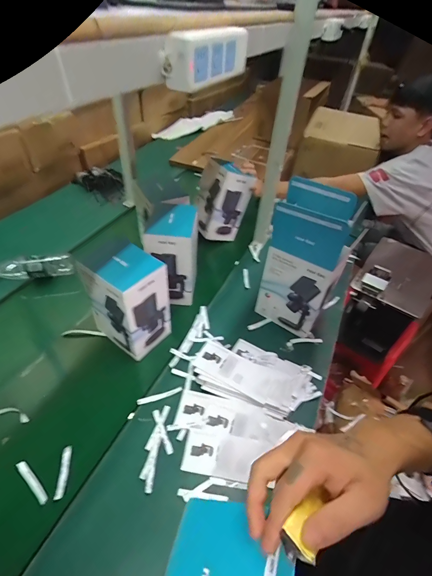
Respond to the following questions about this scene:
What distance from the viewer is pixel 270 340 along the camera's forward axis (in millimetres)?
761

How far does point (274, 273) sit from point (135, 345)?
0.362 meters

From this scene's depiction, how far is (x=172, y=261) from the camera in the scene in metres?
0.734

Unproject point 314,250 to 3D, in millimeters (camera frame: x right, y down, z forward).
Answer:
(203, -78, 618)

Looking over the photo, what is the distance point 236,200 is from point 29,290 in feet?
2.304

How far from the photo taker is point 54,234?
3.798 feet

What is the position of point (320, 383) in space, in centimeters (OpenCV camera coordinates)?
(24.9, 22.6, 70.7)

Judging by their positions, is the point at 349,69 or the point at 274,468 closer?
the point at 274,468

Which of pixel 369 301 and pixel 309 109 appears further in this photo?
pixel 309 109

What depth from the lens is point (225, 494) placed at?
1.745 feet

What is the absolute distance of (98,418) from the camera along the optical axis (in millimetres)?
700

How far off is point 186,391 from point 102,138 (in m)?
1.381

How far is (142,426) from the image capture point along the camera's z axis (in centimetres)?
61.3

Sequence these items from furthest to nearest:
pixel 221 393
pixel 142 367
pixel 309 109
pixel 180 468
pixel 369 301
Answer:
pixel 309 109
pixel 369 301
pixel 142 367
pixel 221 393
pixel 180 468

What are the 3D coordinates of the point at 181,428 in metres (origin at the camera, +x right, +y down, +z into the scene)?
(-0.069, 0.281, 0.599)

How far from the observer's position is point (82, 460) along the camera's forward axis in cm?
65.3

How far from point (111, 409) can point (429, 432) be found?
2.112ft

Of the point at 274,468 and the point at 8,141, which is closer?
the point at 274,468

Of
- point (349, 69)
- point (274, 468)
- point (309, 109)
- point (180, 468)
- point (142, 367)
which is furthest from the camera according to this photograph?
point (349, 69)

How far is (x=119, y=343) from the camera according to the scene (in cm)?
72.9

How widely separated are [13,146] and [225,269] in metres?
0.878

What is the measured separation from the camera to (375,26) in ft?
5.567

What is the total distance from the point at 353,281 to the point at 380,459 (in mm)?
765
